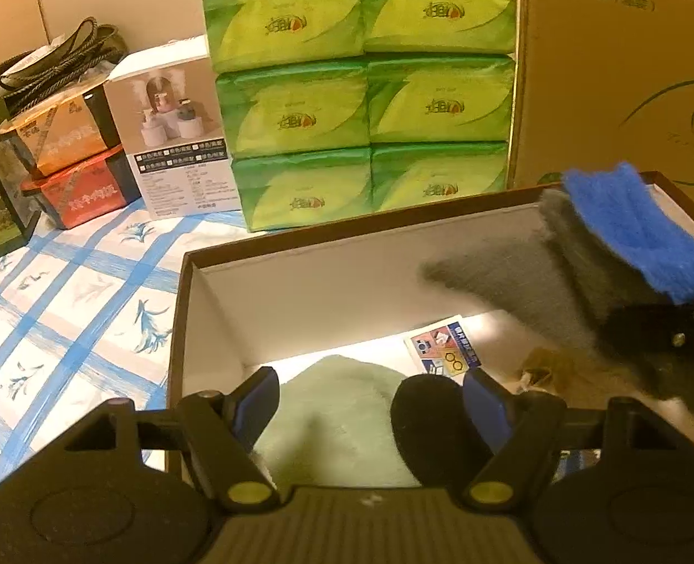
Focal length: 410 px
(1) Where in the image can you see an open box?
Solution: (327, 278)
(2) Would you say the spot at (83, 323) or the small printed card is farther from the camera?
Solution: The spot at (83, 323) is more distant.
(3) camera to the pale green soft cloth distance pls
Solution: That's 211 mm.
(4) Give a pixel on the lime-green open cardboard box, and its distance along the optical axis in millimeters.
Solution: I don't see a lime-green open cardboard box.
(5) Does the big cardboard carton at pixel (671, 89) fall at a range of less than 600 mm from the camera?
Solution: Yes
